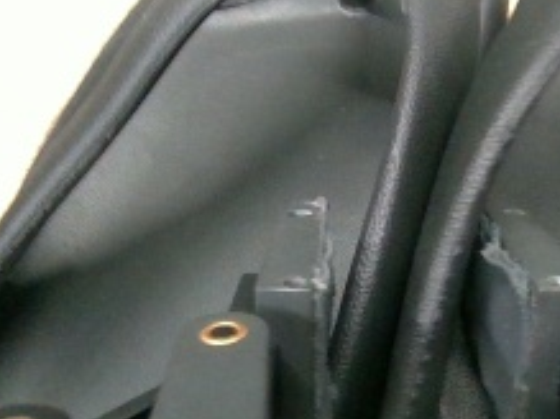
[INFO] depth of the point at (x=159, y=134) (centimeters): 17
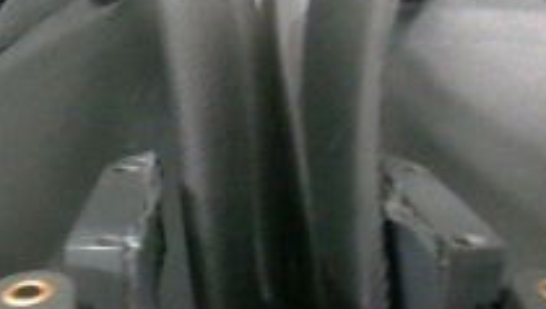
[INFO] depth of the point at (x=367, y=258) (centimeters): 8
